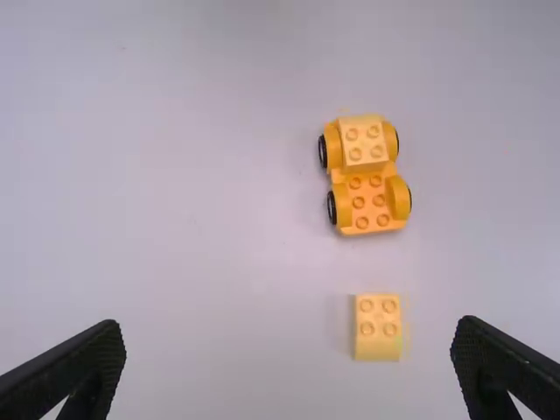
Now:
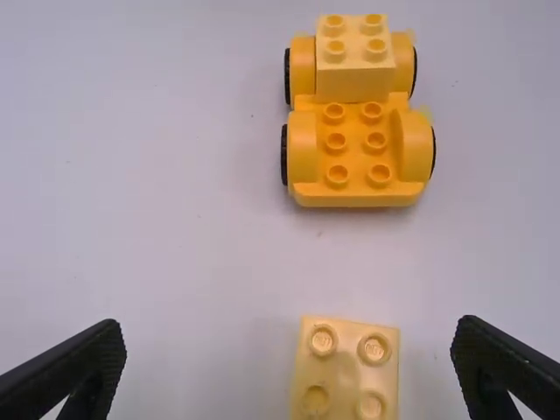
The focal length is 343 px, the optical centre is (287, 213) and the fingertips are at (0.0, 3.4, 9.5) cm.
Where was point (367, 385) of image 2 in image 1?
[388, 320]
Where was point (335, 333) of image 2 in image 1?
[372, 302]
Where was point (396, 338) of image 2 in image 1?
[399, 299]
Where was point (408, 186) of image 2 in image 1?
[398, 223]
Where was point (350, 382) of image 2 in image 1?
[381, 320]
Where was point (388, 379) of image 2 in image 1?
[397, 317]
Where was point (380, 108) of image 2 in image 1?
[380, 178]
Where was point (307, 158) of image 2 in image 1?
[346, 213]
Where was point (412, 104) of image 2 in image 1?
[397, 165]
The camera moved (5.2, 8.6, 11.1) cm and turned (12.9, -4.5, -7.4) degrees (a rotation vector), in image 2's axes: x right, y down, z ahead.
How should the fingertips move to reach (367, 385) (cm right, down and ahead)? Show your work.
Match in image 1: (388, 320)
Lens distortion: small
With the camera's turn undone = (388, 320) rotated by (-12.9, 4.5, 7.4) degrees = (409, 434)
Parallax in y = 434 - 385 = 49 px
Pixels from centre = 434 - 213 = 221 px
Depth = (focal length · move down - pixels from centre · move ahead) / parallax = (343 · 8.6 - 221 · 11.1) / 49 = (2949.8 - 2453.1) / 49 = 496.7 / 49 = 10.1 cm
Right of the camera = (x - centre x) · depth / focal length = (367 - 287) · 10.1 / 343 = 2.4 cm
Down from the camera = (y - centre y) · depth / focal length = (385 - 213) · 10.1 / 343 = 5.1 cm
From the fingertips = (right, down, depth) - fingertips = (2.4, 5.1, 10.1) - (0.0, 3.4, 9.5) = (2.4, 1.7, 0.6) cm
Between the fingers? no
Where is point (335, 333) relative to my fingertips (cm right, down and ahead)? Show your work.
Match in image 1: (372, 302)
Lens distortion: small
With the camera's turn undone = (372, 302) rotated by (-12.9, 4.5, 7.4) degrees = (392, 408)
Parallax in y = 408 - 333 = 75 px
Pixels from centre = 408 - 213 = 195 px
Depth = (focal length · move down - pixels from centre · move ahead) / parallax = (343 · 8.6 - 195 · 11.1) / 75 = (2949.8 - 2164.5) / 75 = 785.3 / 75 = 10.5 cm
Right of the camera = (x - centre x) · depth / focal length = (335 - 287) · 10.5 / 343 = 1.5 cm
Down from the camera = (y - centre y) · depth / focal length = (333 - 213) · 10.5 / 343 = 3.7 cm
From the fingertips = (right, down, depth) - fingertips = (1.5, 3.7, 10.5) - (0.0, 3.4, 9.5) = (1.5, 0.3, 1.0) cm
Between the fingers? maybe
